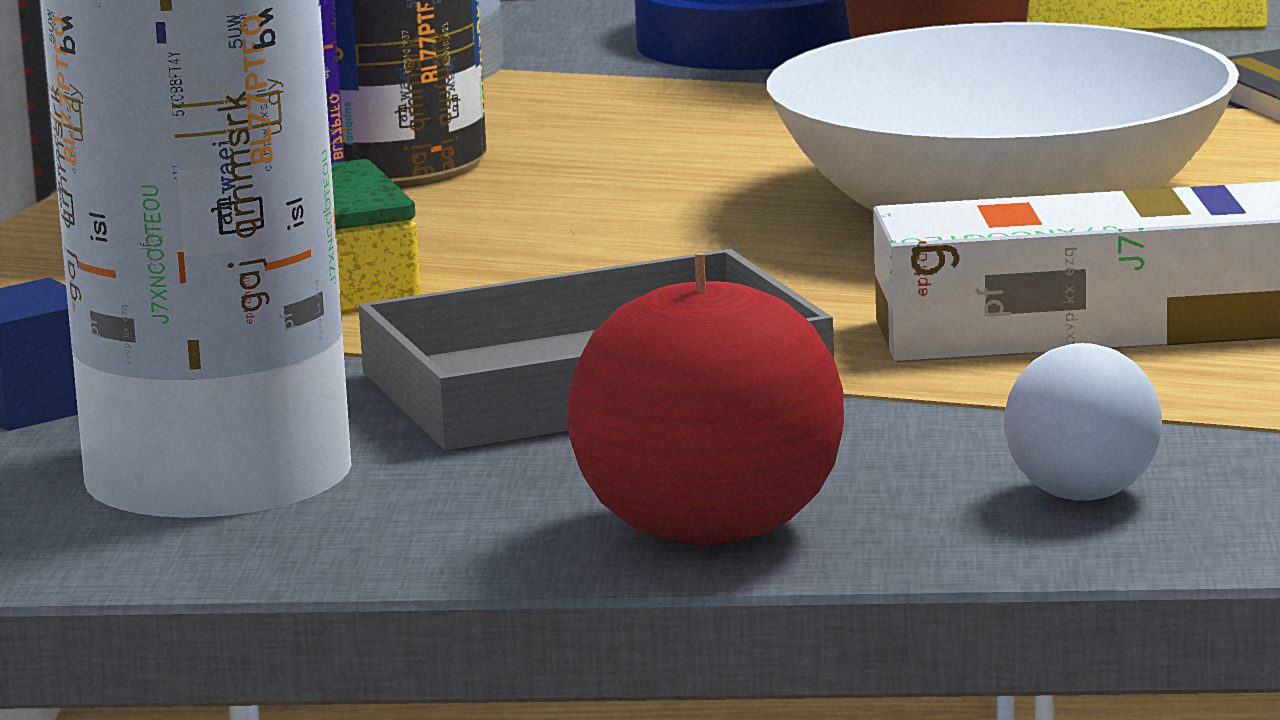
the ball @ (1083, 422) distance to camera: 107 centimeters
viewer distance to the bowl @ (1001, 100): 141 centimeters
sensor-to-surface at (259, 28) distance: 107 centimeters
camera-to-surface at (195, 422) distance: 110 centimeters
camera-to-surface at (190, 625) distance: 104 centimeters
Euclidean the ball @ (1083, 422)–the bowl @ (1001, 100): 36 centimeters
